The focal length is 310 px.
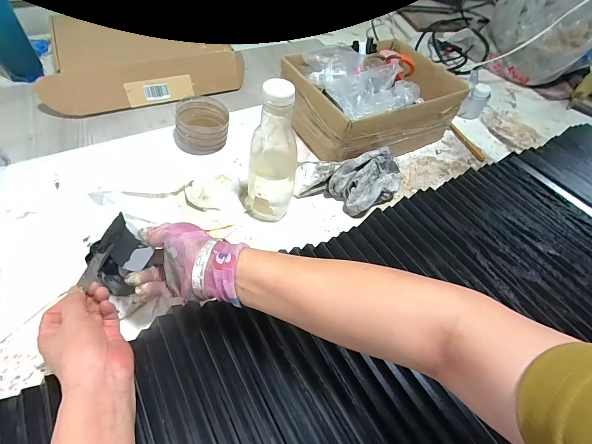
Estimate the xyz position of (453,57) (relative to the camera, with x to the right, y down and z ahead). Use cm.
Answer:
(53.5, -55.9, 104.3)

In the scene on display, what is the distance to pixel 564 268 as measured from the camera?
47.5 centimetres

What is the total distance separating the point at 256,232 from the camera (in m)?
0.518

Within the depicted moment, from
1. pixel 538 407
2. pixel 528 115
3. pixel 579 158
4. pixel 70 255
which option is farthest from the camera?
pixel 528 115

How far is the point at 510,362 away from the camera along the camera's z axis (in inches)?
7.10

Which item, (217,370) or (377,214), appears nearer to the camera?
(217,370)

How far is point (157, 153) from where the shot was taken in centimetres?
61.9

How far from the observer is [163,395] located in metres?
0.324

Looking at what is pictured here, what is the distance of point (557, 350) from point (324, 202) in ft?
1.393

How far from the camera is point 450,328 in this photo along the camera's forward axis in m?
0.212

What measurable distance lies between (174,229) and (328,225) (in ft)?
0.951

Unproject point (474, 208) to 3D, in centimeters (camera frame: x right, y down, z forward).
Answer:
(31.0, -2.3, 53.3)

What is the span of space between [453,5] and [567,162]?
0.867m

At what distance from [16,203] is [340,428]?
593mm

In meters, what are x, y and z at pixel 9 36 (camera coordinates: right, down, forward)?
(-0.620, -0.401, 0.664)

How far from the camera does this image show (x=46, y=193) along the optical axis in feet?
1.717

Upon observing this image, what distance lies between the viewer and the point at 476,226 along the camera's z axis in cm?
50.9

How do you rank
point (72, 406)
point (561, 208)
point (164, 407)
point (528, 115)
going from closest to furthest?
point (72, 406) → point (164, 407) → point (561, 208) → point (528, 115)

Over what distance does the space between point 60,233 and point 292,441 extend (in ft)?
1.469

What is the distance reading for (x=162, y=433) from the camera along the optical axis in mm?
306

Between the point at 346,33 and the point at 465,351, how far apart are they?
3.752 feet

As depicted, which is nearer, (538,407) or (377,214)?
(538,407)

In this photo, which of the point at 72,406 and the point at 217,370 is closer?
the point at 72,406
